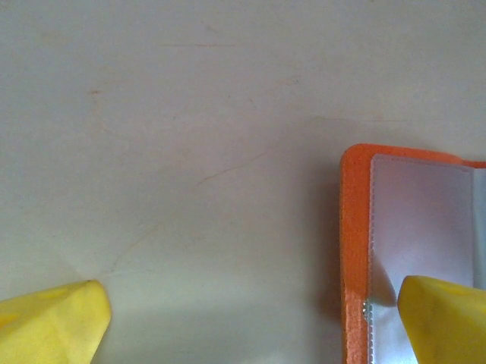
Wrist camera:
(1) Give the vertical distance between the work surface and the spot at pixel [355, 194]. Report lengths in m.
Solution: Around 0.015 meters
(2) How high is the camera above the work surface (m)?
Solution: Around 0.103 meters
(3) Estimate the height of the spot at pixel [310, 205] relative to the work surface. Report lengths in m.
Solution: Around 0.000 meters
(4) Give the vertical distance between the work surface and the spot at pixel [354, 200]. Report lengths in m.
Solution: Around 0.015 meters
